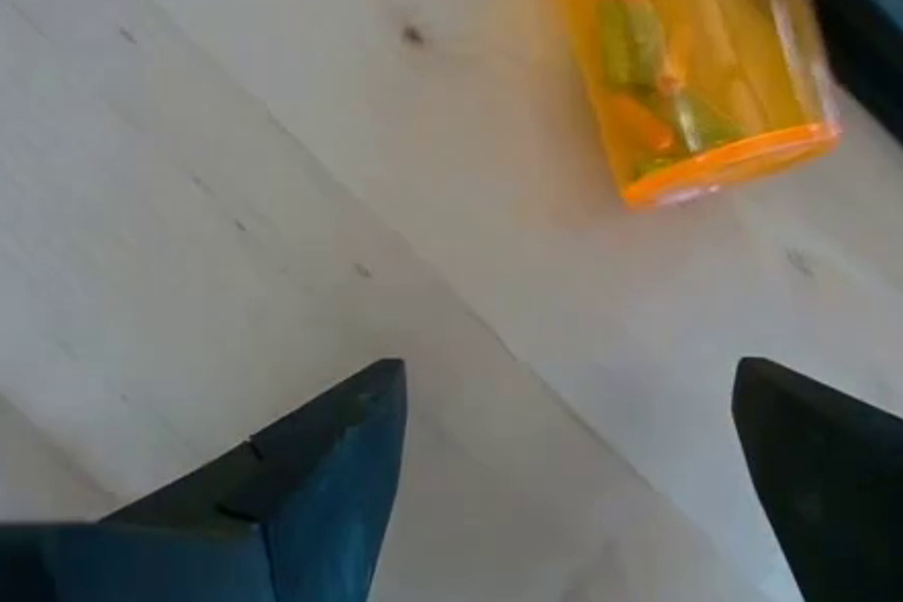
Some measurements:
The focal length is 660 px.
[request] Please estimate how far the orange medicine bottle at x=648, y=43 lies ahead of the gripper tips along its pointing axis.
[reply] 3.0 centimetres
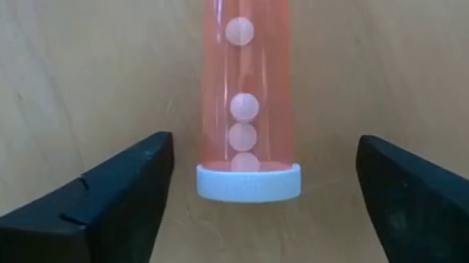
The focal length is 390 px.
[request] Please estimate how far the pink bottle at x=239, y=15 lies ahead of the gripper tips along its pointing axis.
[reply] 0.9 centimetres
